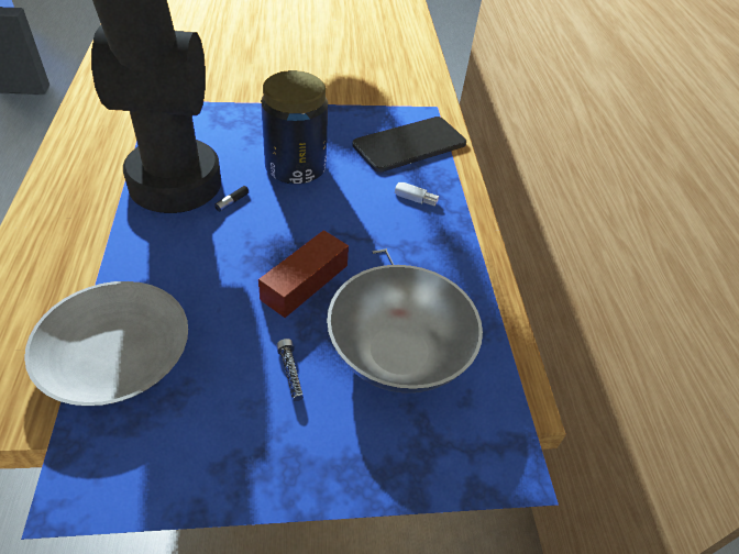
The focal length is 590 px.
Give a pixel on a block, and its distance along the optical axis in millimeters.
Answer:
(302, 273), 568 millimeters

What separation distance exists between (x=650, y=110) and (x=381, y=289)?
58.1 cm

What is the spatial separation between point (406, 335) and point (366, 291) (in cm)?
5.6

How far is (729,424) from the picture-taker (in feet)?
2.372

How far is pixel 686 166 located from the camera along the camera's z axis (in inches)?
31.61

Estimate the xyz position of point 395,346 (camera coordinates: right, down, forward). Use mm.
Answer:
(24, 65, 551)

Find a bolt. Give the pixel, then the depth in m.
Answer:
[290,369], 0.517 m

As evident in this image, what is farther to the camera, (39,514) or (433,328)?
(433,328)

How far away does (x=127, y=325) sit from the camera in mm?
543

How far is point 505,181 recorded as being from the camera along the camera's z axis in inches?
60.19

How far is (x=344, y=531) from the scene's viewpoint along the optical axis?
129.0cm

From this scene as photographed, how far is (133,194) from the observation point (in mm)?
645

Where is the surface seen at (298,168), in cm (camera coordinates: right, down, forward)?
(-8.1, -12.4, 68.1)

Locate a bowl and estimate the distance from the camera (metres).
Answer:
(404, 328), 0.567 metres

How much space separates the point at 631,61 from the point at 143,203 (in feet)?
2.521

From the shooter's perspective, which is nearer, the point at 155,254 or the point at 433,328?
the point at 433,328

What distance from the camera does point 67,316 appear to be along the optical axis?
1.740 ft

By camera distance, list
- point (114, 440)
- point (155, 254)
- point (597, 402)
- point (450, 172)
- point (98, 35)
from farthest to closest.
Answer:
point (597, 402), point (450, 172), point (155, 254), point (98, 35), point (114, 440)

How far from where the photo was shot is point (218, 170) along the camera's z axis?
26.25 inches

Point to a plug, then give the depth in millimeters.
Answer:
[416,194], 691 millimeters

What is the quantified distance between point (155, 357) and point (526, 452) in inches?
12.94
